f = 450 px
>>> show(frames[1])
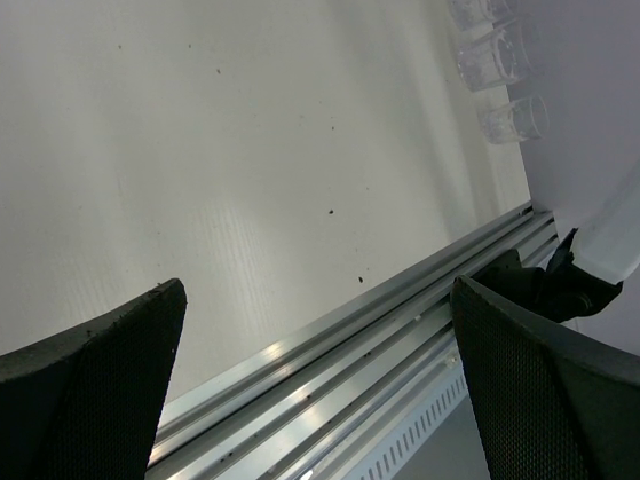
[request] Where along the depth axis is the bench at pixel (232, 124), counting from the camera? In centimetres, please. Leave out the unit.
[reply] 33.3
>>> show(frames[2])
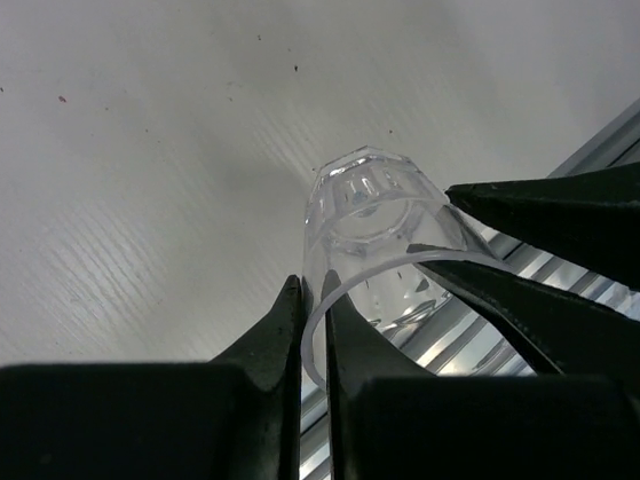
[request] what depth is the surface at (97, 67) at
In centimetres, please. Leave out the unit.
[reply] 22.2
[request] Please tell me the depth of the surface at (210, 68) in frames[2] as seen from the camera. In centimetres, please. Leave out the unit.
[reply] 23.7
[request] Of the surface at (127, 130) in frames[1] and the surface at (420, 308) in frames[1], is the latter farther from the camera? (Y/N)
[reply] Y
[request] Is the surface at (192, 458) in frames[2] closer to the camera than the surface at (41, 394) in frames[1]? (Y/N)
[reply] Y
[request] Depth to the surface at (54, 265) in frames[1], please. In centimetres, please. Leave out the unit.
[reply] 24.1
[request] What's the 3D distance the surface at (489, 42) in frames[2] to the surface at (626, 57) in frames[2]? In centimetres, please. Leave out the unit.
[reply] 11.7
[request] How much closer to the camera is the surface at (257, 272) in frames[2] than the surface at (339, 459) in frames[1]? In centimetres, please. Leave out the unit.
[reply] 11.4
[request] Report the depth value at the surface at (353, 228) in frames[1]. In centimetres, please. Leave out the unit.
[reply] 41.7
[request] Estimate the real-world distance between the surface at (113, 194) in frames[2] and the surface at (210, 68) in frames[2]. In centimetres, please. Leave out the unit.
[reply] 8.4
